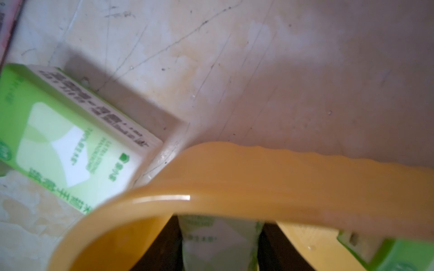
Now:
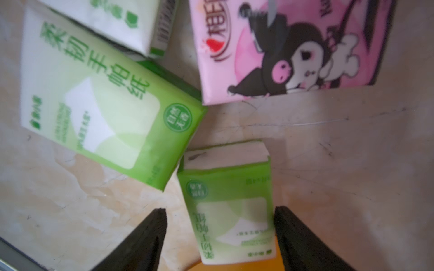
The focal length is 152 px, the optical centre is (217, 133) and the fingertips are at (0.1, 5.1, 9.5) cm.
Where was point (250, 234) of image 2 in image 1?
[80, 153]
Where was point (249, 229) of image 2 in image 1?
[74, 148]
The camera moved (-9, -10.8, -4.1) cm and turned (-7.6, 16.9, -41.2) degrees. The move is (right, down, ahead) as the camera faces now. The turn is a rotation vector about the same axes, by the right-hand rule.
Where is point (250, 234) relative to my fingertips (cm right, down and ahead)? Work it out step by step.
Same point in image 1: (80, 153)
Lens distortion: small
With the camera's turn undone = (80, 153) rotated by (7.6, -16.9, 41.2) degrees = (2, -22)
Shift in y = -22 - 234 = -256 px
Pixels from centre = -22 - 133 = -155 px
Depth = (focal length * move down - pixels from centre * move ahead) / shift = (152 * (-10.8) - (-155) * (-4.1)) / (-256) = (-1641.6 - 635.5) / (-256) = -2277.1 / (-256) = 8.9 cm
Right of the camera ≈ 1.9 cm
Down from the camera ≈ 5.5 cm
Offset = (right, down, depth) - fingertips = (1.9, 5.5, 8.9) - (0.1, 5.1, 9.5) = (1.8, 0.4, -0.6) cm
Between the fingers? yes
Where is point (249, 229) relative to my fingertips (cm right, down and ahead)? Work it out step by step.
Same point in image 1: (74, 148)
Lens distortion: small
With the camera's turn undone = (74, 148) rotated by (7.6, -16.9, 41.2) degrees = (-3, -37)
Shift in y = -37 - 229 = -266 px
Pixels from centre = -37 - 133 = -170 px
Depth = (focal length * move down - pixels from centre * move ahead) / shift = (152 * (-10.8) - (-170) * (-4.1)) / (-266) = (-1641.6 - 697) / (-266) = -2338.6 / (-266) = 8.8 cm
Right of the camera ≈ 1.8 cm
Down from the camera ≈ 5.2 cm
Offset = (right, down, depth) - fingertips = (1.8, 5.2, 8.8) - (0.1, 5.1, 9.5) = (1.7, 0.1, -0.7) cm
Between the fingers? yes
